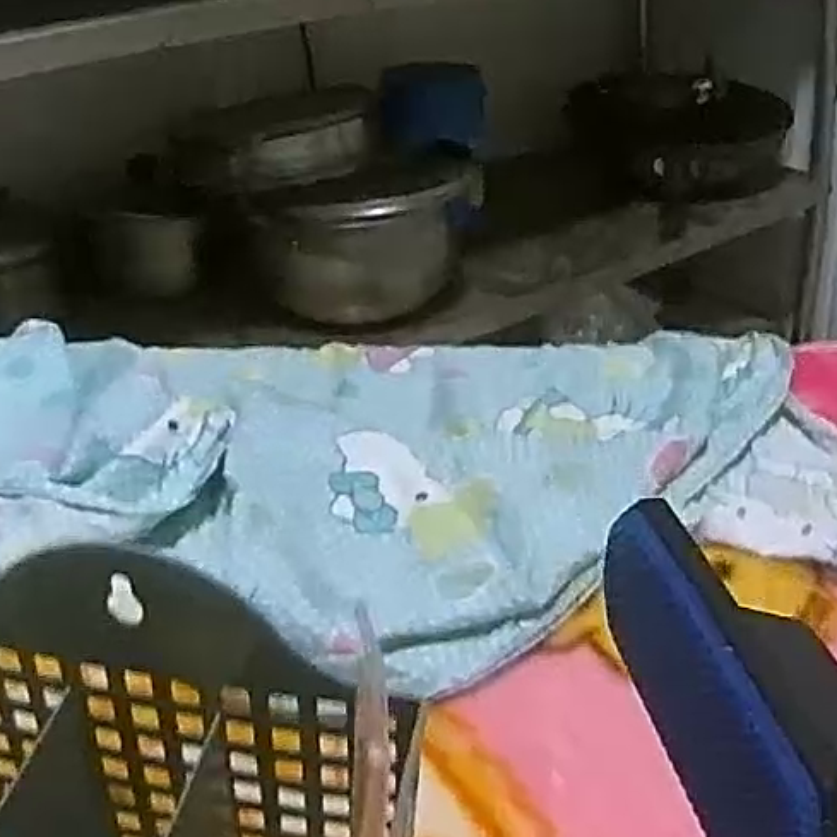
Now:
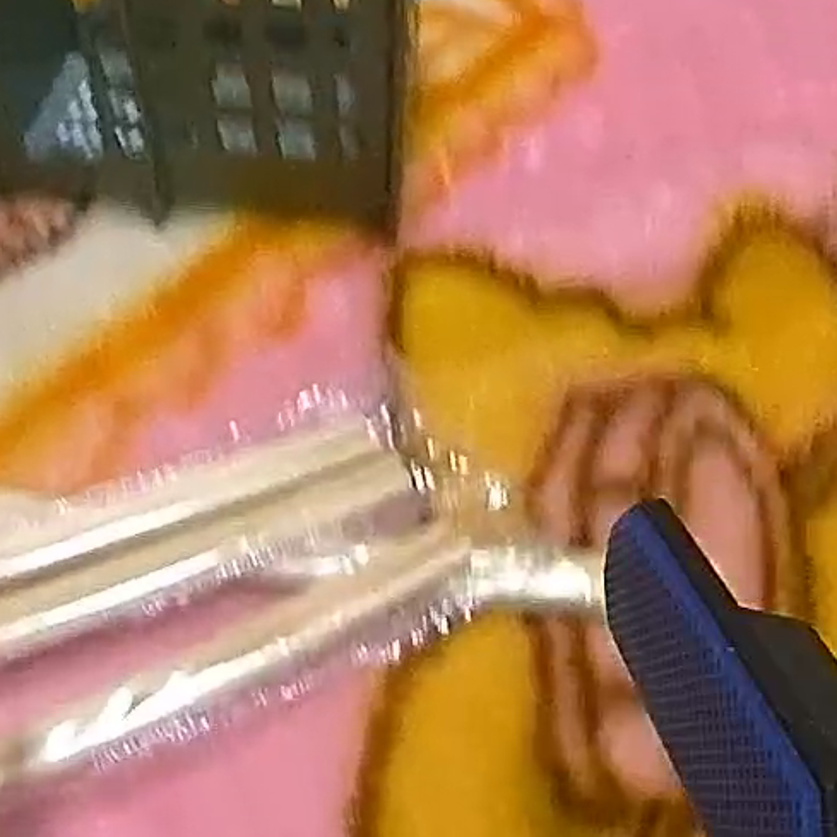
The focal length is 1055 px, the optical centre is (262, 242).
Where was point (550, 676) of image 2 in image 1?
out of view
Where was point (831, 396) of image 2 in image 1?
out of view
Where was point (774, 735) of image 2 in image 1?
on the gripper
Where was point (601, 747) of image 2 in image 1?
out of view
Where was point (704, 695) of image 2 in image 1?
on the gripper
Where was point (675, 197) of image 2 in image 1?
out of view
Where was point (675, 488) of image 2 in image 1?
out of view
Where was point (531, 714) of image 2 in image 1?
out of view
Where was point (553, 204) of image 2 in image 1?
out of view
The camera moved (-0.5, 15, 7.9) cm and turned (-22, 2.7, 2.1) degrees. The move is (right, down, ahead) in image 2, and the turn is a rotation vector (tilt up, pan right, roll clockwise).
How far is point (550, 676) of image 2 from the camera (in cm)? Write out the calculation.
In image 1: out of view, so can't triangulate
Estimated depth ≈ 17.1 cm
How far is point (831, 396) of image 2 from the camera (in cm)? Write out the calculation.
In image 1: out of view, so can't triangulate
Estimated depth ≈ 20.6 cm
